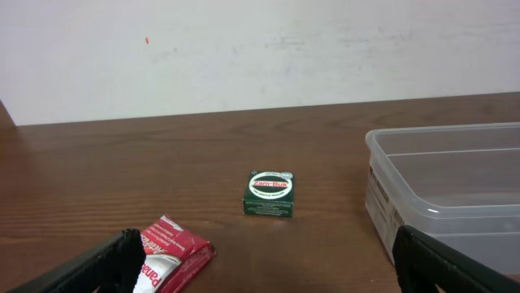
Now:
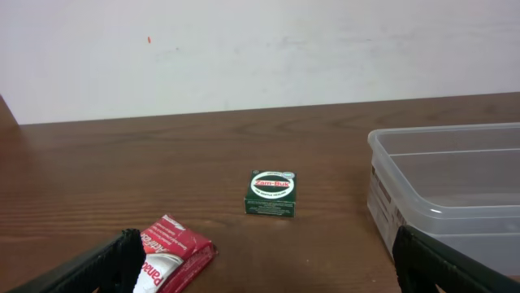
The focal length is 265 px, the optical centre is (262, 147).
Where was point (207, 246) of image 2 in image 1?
[205, 246]
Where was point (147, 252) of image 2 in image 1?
[146, 253]
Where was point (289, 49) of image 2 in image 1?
[287, 49]
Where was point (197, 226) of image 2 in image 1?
[195, 227]
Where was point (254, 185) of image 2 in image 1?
[253, 185]
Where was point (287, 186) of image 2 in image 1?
[285, 187]
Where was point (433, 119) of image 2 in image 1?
[431, 119]
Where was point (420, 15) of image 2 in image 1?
[417, 16]
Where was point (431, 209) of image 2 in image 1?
[428, 209]
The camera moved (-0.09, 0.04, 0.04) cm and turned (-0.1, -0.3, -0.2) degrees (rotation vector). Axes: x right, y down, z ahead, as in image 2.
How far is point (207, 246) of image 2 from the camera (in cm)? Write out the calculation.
Same point in image 1: (205, 246)
Lens distortion: small
Corrected for the turn = (205, 246) rotated by (0.1, 0.3, 0.2) degrees = (206, 245)
Disparity in x = 206 - 207 = -1 px, too small to triangulate
Depth by eye ≈ 26.4 cm
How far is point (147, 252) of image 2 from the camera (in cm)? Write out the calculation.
Same point in image 1: (146, 253)
Lens distortion: small
Corrected for the turn = (146, 253) rotated by (0.1, 0.3, 0.2) degrees = (147, 252)
Disparity in x = 147 - 147 = 0 px, too small to triangulate
Depth by eye ≈ 24.9 cm
